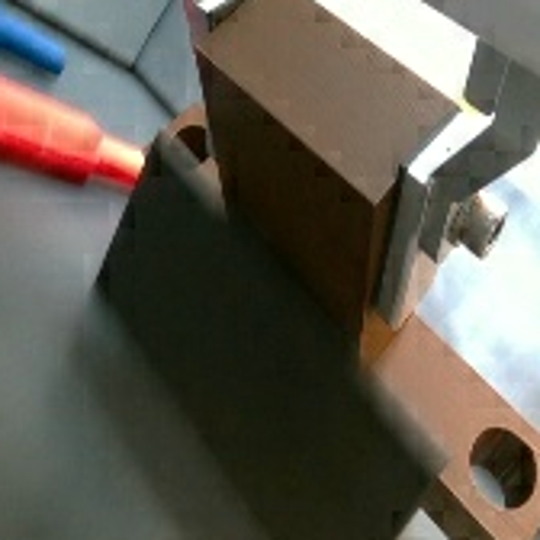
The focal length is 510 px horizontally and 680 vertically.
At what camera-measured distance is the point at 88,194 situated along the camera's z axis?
234 millimetres

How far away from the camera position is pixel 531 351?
0.363 meters

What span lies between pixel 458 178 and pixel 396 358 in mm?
74

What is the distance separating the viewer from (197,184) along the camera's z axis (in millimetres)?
162

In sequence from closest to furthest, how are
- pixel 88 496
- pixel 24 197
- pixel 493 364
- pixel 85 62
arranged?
pixel 88 496 < pixel 24 197 < pixel 493 364 < pixel 85 62

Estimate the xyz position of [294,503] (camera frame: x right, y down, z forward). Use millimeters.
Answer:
(7, 49, 138)

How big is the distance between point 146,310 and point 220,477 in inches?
1.95

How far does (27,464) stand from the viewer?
0.110 meters

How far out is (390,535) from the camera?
0.410 ft

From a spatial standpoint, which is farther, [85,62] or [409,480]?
[85,62]

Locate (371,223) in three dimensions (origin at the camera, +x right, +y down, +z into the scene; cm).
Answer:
(2.1, -0.7, 10.6)

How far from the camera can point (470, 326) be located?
372mm

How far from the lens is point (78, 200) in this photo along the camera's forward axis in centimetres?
22.2

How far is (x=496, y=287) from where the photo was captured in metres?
0.389

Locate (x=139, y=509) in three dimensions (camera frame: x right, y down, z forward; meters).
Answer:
(-0.032, 0.044, 0.121)

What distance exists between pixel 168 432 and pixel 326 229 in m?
0.068

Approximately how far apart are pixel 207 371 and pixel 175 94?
37.1 centimetres

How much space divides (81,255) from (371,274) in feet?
0.394

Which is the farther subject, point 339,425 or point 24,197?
point 24,197

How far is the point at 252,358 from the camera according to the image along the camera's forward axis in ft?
0.483

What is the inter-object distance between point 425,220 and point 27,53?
0.271 meters

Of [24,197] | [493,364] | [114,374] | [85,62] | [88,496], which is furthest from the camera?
[85,62]

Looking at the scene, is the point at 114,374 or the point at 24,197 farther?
the point at 24,197
